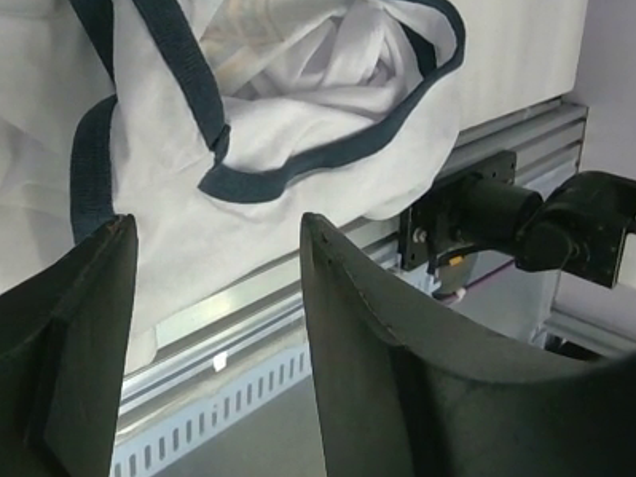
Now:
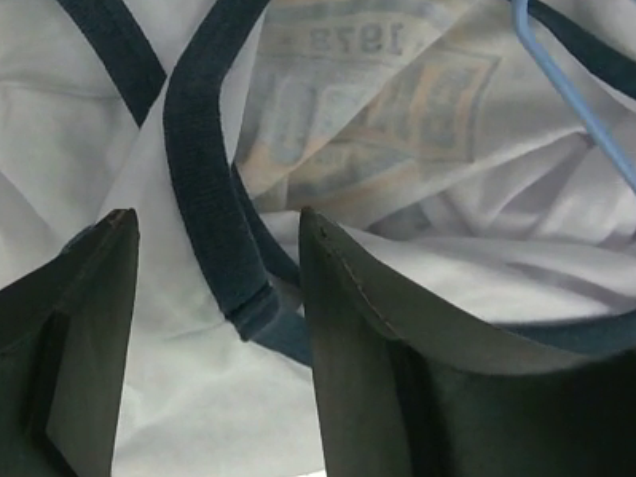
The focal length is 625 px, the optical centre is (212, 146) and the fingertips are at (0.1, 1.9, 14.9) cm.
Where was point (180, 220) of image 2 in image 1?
[175, 83]
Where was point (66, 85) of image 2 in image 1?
[15, 8]
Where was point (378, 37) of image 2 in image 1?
out of view
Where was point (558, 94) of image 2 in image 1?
out of view
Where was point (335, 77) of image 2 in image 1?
out of view
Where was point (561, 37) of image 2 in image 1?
out of view
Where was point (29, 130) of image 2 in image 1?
out of view
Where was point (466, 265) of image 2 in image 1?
[304, 104]
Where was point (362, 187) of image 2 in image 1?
[222, 69]
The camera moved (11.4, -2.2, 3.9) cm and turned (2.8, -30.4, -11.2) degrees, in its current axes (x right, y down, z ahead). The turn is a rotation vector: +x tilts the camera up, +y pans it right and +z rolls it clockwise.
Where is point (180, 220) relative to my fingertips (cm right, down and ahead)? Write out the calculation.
In image 1: (175, 83)
Lens distortion: small
Without the rotation = (175, 83) rotated by (-2.8, 30.4, 11.2) degrees = (540, 137)
Disparity in x = 540 - 180 = 360 px
Pixels from centre = 540 - 212 = 328 px
Depth = (focal length * move right - pixels from centre * move ahead) / disparity = (625 * 11.4 - 328 * 3.9) / 360 = (7125 - 1279.2) / 360 = 5845.8 / 360 = 16.2 cm
Right of the camera = (x - centre x) * depth / focal length = (180 - 212) * 16.2 / 625 = -0.8 cm
Down from the camera = (y - centre y) * depth / focal length = (220 - 146) * 16.2 / 625 = 1.9 cm
From the fingertips = (right, down, depth) - fingertips = (-0.8, 1.9, 16.2) - (0.1, 1.9, 14.9) = (-0.9, 0.0, 1.3) cm
Between the fingers? maybe
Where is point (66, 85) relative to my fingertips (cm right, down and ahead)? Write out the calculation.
In image 1: (15, 8)
Lens distortion: small
Without the rotation = (15, 8) rotated by (-2.8, 30.4, 11.2) degrees = (381, 39)
Disparity in x = 381 - 66 = 315 px
Pixels from centre = 381 - 212 = 169 px
Depth = (focal length * move right - pixels from centre * move ahead) / disparity = (625 * 11.4 - 169 * 3.9) / 315 = (7125 - 659.1) / 315 = 6465.9 / 315 = 20.5 cm
Right of the camera = (x - centre x) * depth / focal length = (66 - 212) * 20.5 / 625 = -4.8 cm
Down from the camera = (y - centre y) * depth / focal length = (85 - 146) * 20.5 / 625 = -2.0 cm
From the fingertips = (right, down, depth) - fingertips = (-4.8, -2.0, 20.5) - (0.1, 1.9, 14.9) = (-4.9, -3.9, 5.6) cm
Between the fingers? no
